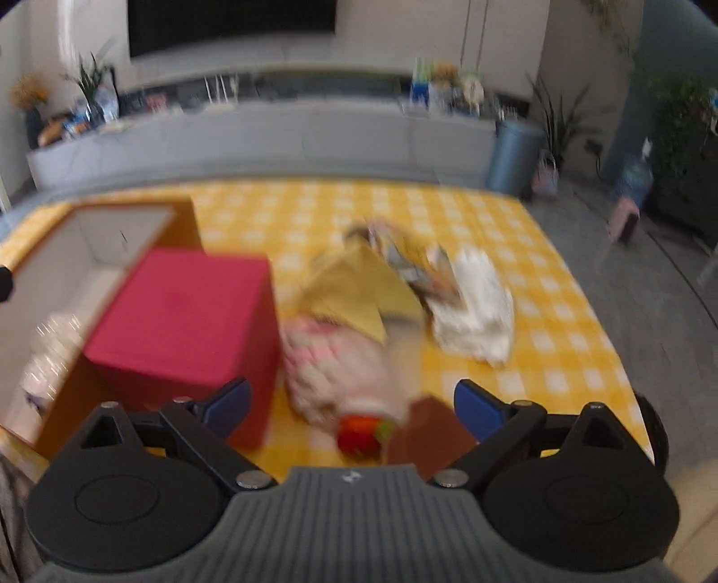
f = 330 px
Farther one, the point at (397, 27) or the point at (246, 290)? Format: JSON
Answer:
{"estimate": "point at (397, 27)"}
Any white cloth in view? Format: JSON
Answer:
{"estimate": true}
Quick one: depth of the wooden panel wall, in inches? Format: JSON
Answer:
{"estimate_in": null}
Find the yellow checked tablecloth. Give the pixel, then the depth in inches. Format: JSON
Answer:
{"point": [539, 277], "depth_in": 17.0}
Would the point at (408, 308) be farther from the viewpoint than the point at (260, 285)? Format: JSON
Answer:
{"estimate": true}
